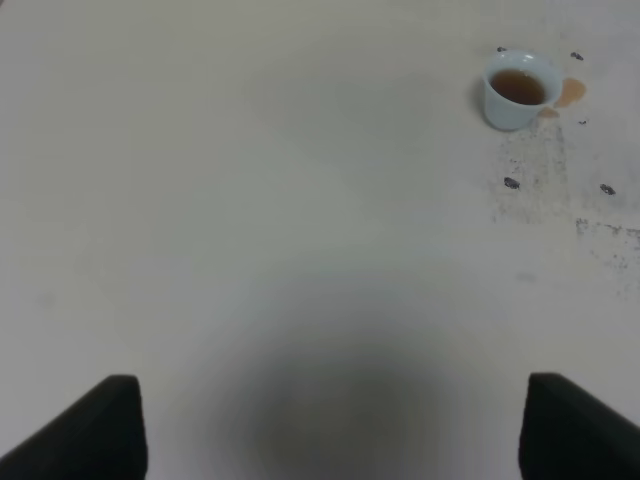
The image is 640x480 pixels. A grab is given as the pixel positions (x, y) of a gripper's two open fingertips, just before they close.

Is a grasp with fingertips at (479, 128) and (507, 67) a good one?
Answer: Yes

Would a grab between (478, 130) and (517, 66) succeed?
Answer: Yes

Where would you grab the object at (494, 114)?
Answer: [[464, 83], [560, 122]]

